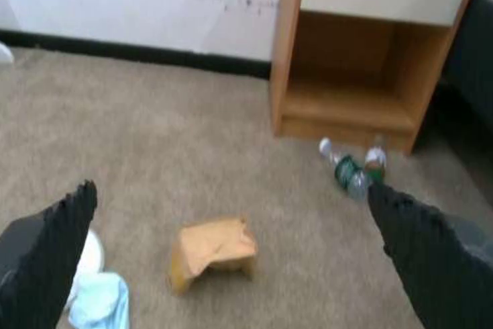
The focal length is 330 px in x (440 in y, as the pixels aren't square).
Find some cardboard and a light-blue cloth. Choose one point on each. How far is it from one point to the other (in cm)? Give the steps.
Cardboard: pixel (223, 243), depth ≈ 59.4 cm
Light-blue cloth: pixel (100, 319), depth ≈ 54.0 cm
Offset across the image ≈ 22.6 cm
Depth offset = 59.4 - 54.0 = 5.4 cm
Total distance = sqrt(offset across the image^2 + depth offset^2) = sqrt(22.6^2 + 5.4^2) = 23.2 cm
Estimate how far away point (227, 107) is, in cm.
107.4
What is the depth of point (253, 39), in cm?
117.4
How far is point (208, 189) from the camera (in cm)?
80.6
